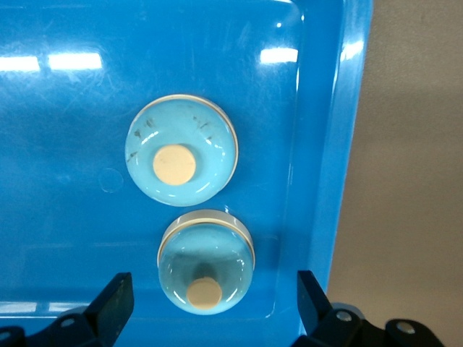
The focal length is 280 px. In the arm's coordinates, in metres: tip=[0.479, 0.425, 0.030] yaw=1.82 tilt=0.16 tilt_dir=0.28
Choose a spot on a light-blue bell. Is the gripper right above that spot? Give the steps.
Light-blue bell: pixel (206, 264)
Going straight down, the gripper lands at: (214, 276)
Offset right in the image: about -0.004 m
Offset up in the image: about 0.011 m
Image right, in the arm's axes = (cos(yaw), sin(yaw)) = (cos(1.82), sin(1.82)) = (-0.247, 0.969)
Image up, in the arm's axes = (-sin(yaw), cos(yaw)) = (-0.969, -0.247)
Move = offset right * image right + offset up * image up = -0.004 * (-0.247, 0.969) + 0.011 * (-0.969, -0.247) = (-0.010, -0.007) m
Target = tip + move = (0.479, 0.425) + (-0.010, -0.007) = (0.469, 0.418) m
Length of the move = sqrt((-0.010)^2 + (-0.007)^2) = 0.012 m
Lined up (within 0.02 m)? 0.012 < 0.02, so yes
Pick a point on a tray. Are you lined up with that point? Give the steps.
Tray: pixel (347, 108)
Going straight down, the gripper lands at: (214, 276)
Offset right in the image: about 0.070 m
Offset up in the image: about 0.095 m
Image right, in the arm's axes = (cos(yaw), sin(yaw)) = (cos(1.82), sin(1.82)) = (-0.247, 0.969)
Image up, in the arm's axes = (-sin(yaw), cos(yaw)) = (-0.969, -0.247)
Move = offset right * image right + offset up * image up = 0.070 * (-0.247, 0.969) + 0.095 * (-0.969, -0.247) = (-0.109, 0.044) m
Target = tip + move = (0.479, 0.425) + (-0.109, 0.044) = (0.370, 0.469) m
Length of the move = sqrt((-0.109)^2 + 0.044^2) = 0.118 m
Lined up (within 0.02 m)? 0.118 >= 0.02, so no
